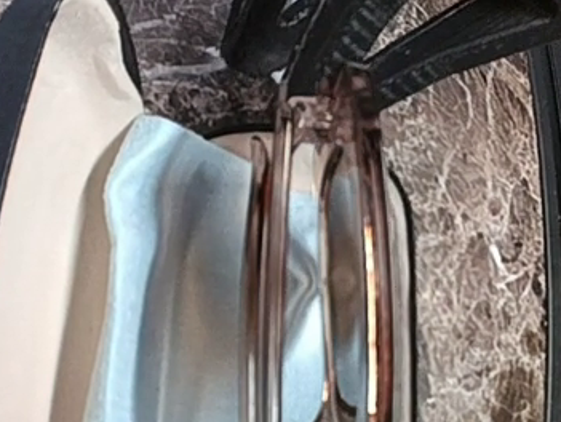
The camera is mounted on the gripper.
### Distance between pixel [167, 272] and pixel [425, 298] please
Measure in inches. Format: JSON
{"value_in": 3.5}

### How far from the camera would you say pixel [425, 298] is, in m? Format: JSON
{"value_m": 0.157}

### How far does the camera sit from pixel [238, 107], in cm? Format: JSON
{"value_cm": 15.2}

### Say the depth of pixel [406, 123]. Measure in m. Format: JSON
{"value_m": 0.177}

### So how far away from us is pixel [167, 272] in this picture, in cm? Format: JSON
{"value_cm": 9.7}

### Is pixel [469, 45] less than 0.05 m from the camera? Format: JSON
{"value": false}

